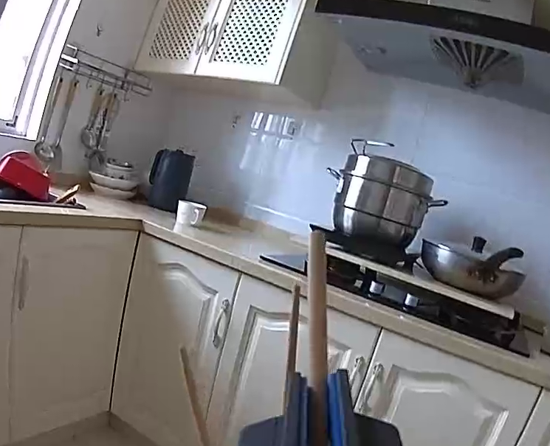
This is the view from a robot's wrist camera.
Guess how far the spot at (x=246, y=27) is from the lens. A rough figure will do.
1.6 metres

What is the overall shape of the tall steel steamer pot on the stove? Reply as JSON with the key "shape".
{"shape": "cylindrical"}

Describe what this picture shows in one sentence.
A kitchen with cream cabinets, a gas stove with cookware on it, utensils hanging on the wall, and a gripper with wooden sticks in the foreground.

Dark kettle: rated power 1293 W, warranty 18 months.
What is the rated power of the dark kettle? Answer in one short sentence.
The dark kettle's rated power is 1293 W.

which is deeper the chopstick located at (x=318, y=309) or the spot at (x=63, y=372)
The spot at (x=63, y=372)

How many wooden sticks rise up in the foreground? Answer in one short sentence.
There are three wooden sticks.

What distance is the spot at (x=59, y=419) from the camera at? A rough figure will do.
1.2 metres

